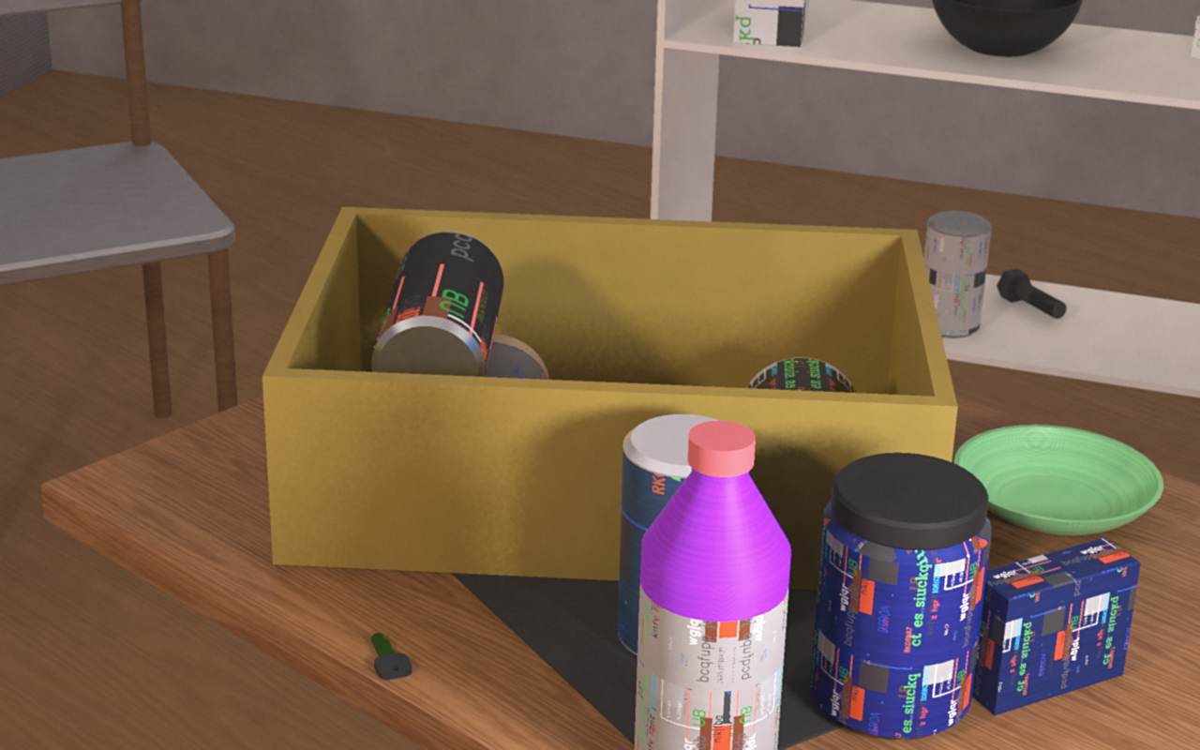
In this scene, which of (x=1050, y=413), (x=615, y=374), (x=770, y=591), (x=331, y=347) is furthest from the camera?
(x=1050, y=413)

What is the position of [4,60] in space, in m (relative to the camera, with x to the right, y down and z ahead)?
(-1.379, -0.728, 4.730)

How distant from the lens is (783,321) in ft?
4.470

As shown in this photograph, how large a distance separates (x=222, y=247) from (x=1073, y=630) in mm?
1913

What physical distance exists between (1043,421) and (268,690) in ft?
4.595

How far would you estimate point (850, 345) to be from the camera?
136.8cm

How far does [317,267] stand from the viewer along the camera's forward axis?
1.263m

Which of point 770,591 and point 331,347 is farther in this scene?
point 331,347

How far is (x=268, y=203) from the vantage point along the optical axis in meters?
4.149

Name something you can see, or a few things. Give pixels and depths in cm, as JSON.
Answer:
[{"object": "bottle", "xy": [712, 606], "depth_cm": 91.7}, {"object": "key", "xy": [389, 660], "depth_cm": 108.5}]

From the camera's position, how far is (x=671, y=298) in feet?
4.462

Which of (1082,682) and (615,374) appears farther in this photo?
(615,374)

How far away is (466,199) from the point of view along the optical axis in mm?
4197

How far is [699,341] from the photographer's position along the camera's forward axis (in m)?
1.372

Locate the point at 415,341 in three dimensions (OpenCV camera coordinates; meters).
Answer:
(-0.105, -0.019, 1.161)

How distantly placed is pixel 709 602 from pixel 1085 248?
325.4cm

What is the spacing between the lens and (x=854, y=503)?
994 millimetres

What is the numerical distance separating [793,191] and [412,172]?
80.6cm
